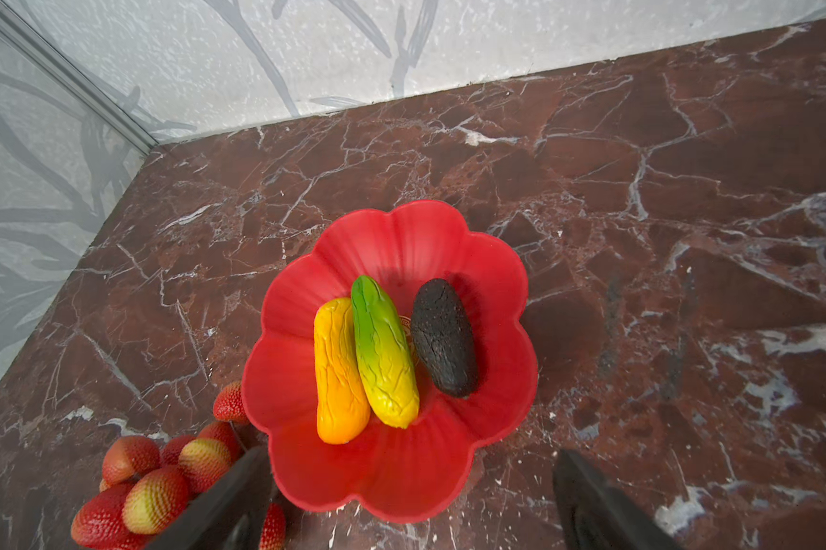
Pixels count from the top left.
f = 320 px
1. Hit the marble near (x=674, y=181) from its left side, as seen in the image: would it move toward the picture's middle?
no
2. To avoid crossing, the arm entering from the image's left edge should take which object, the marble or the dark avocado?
the dark avocado
